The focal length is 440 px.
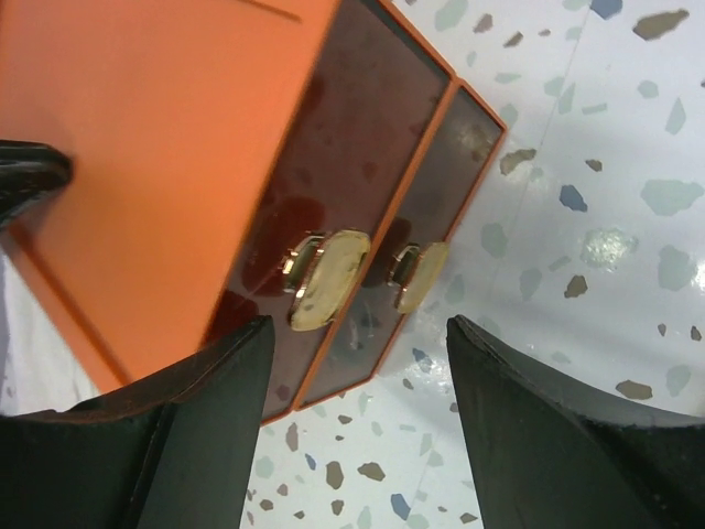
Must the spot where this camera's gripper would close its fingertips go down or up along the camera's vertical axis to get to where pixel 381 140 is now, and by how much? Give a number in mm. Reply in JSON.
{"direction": "up", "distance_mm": 62}

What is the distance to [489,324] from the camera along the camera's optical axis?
231mm

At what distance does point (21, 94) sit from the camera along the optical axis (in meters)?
0.209

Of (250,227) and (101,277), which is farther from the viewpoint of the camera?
(101,277)

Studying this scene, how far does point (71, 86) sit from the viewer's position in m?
0.181

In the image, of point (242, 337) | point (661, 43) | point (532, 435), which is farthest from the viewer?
point (661, 43)

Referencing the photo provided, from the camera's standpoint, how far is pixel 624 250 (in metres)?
0.197

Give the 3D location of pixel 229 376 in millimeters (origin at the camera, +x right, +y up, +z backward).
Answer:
(-31, -25, -101)

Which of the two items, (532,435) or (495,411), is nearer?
(532,435)

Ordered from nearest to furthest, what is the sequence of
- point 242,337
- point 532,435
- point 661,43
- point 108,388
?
point 532,435 < point 242,337 < point 108,388 < point 661,43

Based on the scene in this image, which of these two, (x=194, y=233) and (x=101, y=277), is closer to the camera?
(x=194, y=233)

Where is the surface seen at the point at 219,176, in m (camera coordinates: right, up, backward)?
(-0.042, 0.028, -0.127)

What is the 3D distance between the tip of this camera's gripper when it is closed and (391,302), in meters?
0.079

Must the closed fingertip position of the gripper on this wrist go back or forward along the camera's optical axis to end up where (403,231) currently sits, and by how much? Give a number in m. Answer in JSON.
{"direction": "forward", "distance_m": 0.045}

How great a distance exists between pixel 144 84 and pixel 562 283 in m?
0.198

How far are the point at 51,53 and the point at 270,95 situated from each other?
14.5 cm

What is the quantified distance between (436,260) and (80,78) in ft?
0.566

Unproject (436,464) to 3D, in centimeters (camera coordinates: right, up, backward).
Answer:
(4.3, -11.1, -24.8)

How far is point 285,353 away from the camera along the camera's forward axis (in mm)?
171

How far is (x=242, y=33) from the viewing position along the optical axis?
12.2cm

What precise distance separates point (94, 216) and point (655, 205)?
0.782ft

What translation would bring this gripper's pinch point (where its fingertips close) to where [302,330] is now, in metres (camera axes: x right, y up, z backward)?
(-0.020, -0.004, -0.010)

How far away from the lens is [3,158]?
167mm

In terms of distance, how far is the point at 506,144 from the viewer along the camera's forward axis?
8.89 inches

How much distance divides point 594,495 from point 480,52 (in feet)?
0.758

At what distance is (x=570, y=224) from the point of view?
21.0 cm

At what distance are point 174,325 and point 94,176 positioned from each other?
0.078m
